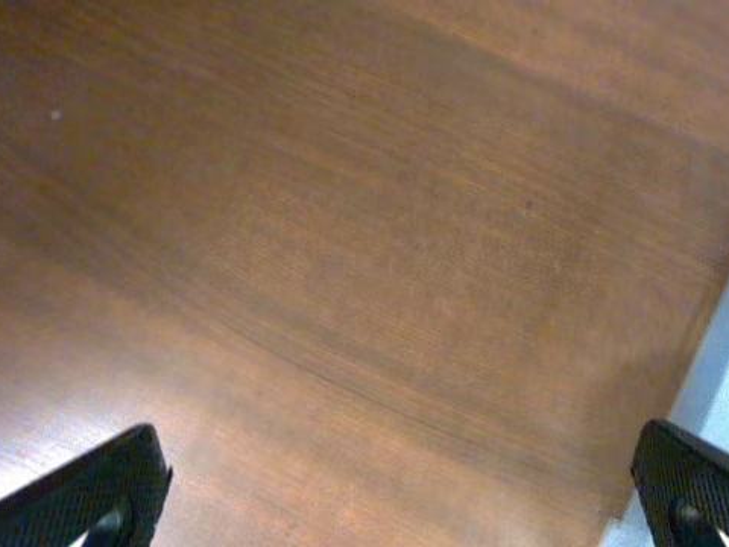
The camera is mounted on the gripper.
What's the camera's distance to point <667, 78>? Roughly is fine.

0.34 m

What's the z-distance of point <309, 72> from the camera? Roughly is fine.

0.37 m

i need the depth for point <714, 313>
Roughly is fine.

0.32 m

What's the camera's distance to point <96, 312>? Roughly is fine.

0.38 m

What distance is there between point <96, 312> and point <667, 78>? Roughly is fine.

0.45 m

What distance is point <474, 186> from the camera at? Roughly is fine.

0.35 m

